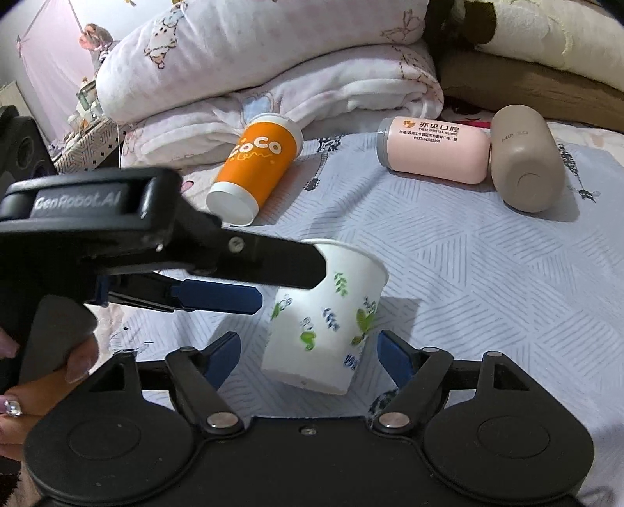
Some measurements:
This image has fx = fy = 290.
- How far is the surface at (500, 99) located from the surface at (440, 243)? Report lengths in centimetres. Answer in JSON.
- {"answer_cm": 34.5}
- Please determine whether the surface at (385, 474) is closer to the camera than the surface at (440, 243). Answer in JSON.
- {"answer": true}
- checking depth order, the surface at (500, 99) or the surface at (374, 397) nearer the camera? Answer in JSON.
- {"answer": "surface at (374, 397)"}
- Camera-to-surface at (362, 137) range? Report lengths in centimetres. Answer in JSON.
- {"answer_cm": 34.7}
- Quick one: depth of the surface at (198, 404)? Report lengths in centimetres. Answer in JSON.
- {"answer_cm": 6.2}
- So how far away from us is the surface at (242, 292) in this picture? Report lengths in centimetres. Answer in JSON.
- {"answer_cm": 18.7}
